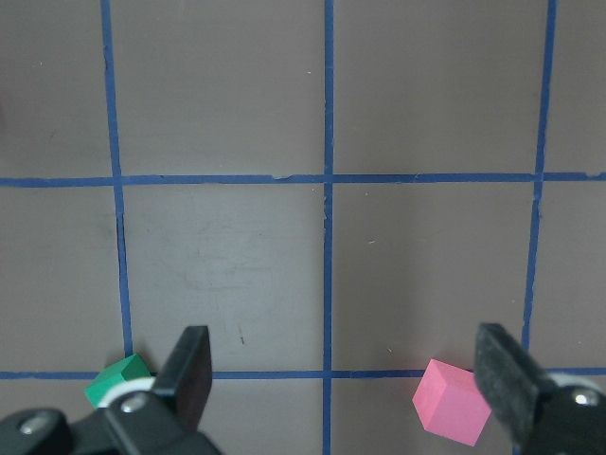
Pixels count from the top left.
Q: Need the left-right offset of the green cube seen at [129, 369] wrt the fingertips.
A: 0.224 metres to the left
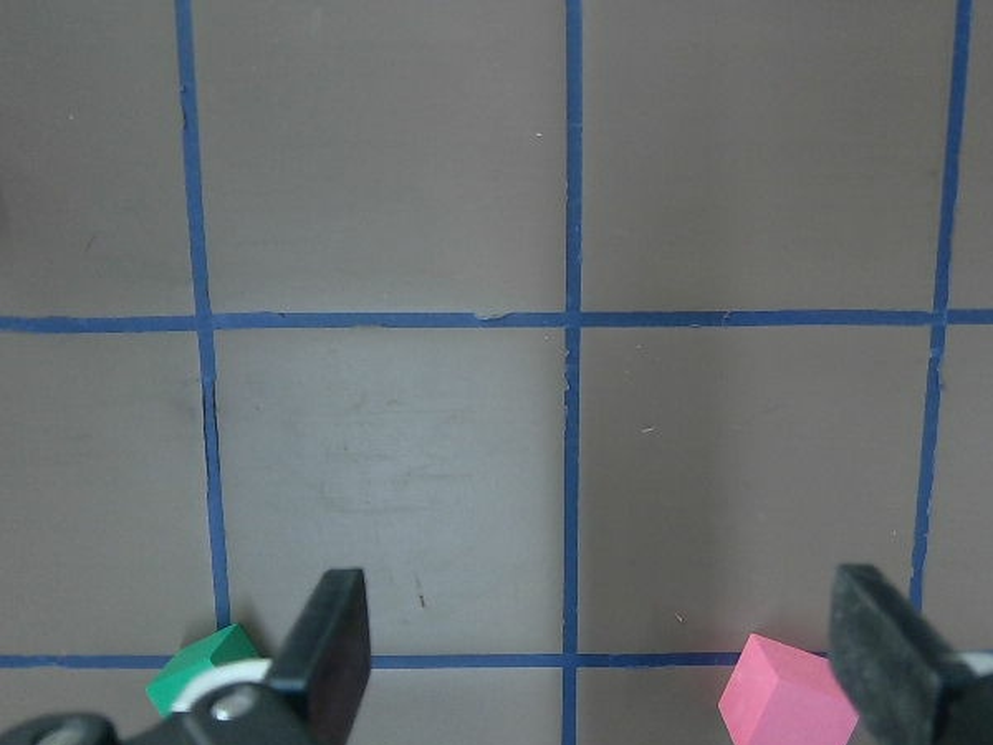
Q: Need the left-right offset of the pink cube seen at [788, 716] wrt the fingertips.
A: 0.133 metres to the right
